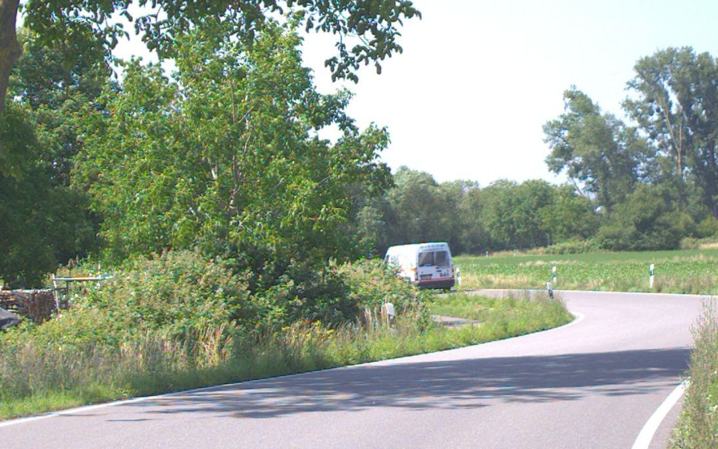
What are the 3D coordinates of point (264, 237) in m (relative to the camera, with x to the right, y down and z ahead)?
(-2.14, 0.31, 51.09)

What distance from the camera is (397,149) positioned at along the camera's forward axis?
53907 mm

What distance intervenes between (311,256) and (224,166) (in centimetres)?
326

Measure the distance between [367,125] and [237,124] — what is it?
4.79m

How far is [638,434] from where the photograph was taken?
18.3m

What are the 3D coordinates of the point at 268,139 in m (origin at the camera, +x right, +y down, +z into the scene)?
(-2.25, -2.10, 56.29)

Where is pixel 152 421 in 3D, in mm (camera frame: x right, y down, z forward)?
(-1860, 1751, 20203)

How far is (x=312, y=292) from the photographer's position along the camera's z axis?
5268 centimetres

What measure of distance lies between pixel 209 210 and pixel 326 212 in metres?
6.61

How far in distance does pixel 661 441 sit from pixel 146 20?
15.6m

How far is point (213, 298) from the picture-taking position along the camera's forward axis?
46.5 meters

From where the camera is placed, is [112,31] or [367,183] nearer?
[112,31]

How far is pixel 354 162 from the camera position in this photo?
171 feet

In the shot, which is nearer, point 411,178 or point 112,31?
point 112,31

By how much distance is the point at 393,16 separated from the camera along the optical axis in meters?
30.3

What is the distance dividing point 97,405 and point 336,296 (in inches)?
1199

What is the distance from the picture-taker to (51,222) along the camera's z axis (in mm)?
71310

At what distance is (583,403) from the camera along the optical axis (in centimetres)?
2158

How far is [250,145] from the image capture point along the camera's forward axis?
53425 millimetres

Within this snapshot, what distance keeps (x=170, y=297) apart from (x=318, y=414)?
80.2ft

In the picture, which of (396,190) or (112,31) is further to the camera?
(396,190)
